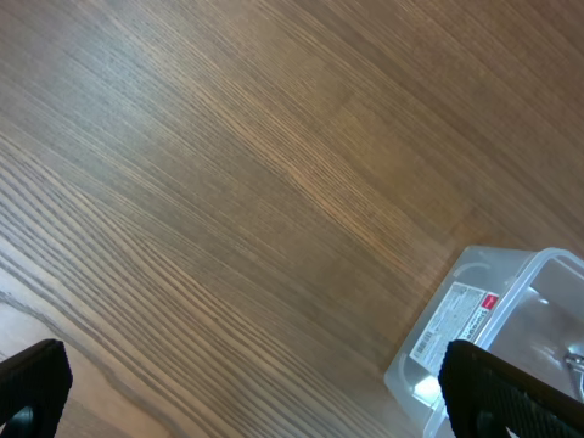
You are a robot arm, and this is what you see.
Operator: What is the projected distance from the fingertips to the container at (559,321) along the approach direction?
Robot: 248 mm.
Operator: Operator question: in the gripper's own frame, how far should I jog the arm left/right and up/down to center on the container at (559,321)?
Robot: Right: 311 mm; down: 201 mm.
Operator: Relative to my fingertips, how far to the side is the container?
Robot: Right: 311 mm.
